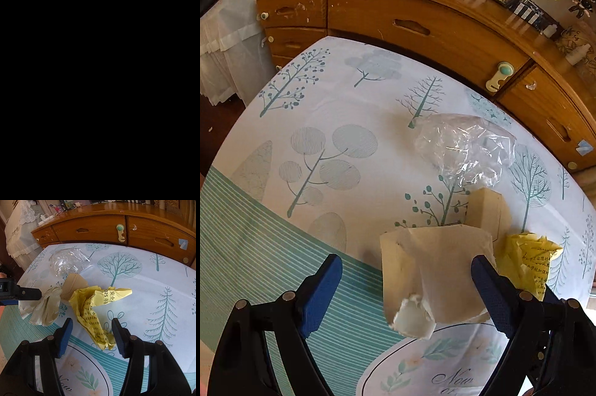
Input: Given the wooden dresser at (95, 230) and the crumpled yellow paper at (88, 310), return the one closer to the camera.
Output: the crumpled yellow paper
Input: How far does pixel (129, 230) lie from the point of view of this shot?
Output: 11.5 inches
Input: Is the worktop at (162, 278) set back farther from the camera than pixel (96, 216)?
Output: no
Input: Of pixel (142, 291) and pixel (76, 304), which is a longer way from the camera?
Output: pixel (142, 291)
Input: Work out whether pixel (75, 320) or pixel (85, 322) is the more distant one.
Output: pixel (75, 320)
